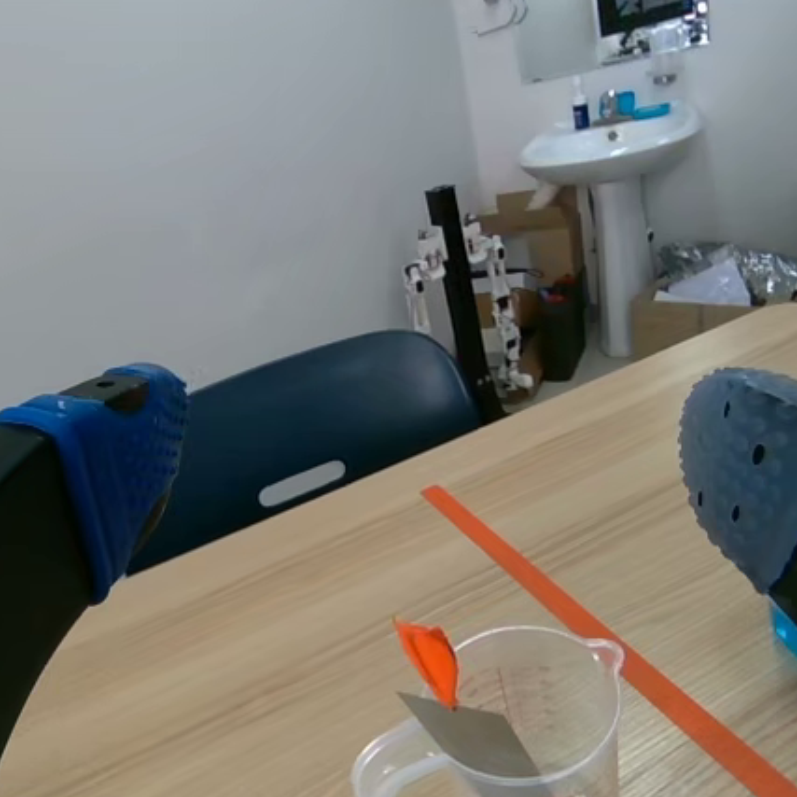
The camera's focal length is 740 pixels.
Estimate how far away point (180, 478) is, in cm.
81.1
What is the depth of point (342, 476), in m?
0.890
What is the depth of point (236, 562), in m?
0.650
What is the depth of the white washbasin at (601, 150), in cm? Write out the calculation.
True size: about 50.5 cm
Endpoints: (521, 166), (697, 132)
Apparent size = sqrt((697 - 521)^2 + (166 - 132)^2) = 179 px
Distance = focal length * true size / apparent size = 740 * 50.5 / 179 = 208.8 cm
